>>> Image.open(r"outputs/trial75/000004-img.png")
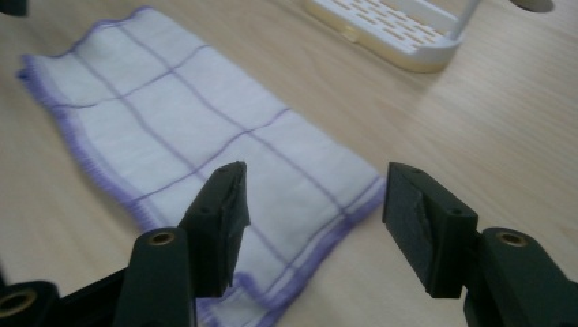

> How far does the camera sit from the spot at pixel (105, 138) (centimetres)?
21.3
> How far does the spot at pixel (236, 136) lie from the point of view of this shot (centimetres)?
21.6
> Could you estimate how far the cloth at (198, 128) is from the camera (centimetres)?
21.9
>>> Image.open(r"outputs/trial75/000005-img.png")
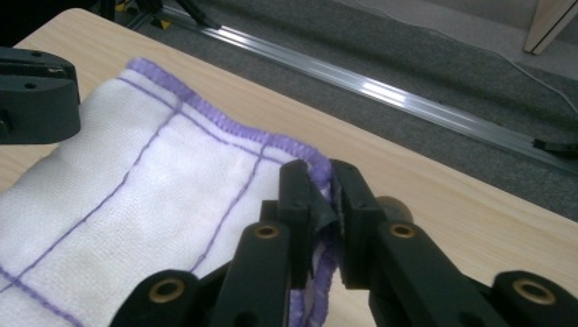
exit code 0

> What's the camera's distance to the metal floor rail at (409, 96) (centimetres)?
110.2
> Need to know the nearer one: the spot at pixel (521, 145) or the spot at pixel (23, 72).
spot at pixel (23, 72)
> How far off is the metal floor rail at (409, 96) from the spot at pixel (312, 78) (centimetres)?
37.3
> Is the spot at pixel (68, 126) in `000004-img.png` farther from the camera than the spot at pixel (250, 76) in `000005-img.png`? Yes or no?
No
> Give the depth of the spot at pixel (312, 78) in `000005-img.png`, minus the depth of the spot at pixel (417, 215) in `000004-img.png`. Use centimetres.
109.8
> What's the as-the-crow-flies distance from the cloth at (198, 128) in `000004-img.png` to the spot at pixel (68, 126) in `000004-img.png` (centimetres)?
9.4
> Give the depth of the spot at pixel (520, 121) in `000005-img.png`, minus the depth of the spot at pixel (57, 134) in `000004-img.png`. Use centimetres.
84.2
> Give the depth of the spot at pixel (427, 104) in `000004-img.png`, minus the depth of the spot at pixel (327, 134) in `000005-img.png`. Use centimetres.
-9.4
